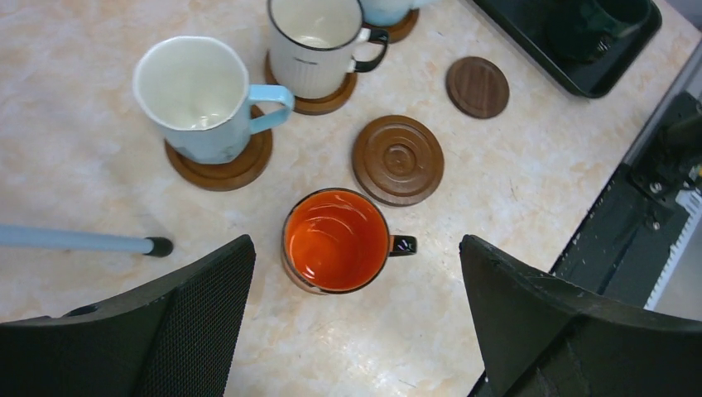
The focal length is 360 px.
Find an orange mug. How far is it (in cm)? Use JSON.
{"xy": [339, 243], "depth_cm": 37.1}
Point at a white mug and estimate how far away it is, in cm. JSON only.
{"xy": [196, 94], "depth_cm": 33.9}
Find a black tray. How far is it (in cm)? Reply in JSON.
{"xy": [589, 80], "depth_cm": 50.8}
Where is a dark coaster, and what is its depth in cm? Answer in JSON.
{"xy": [398, 155], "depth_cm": 41.8}
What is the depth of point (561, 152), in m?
0.48
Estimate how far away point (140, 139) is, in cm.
37.0
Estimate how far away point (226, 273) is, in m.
0.12
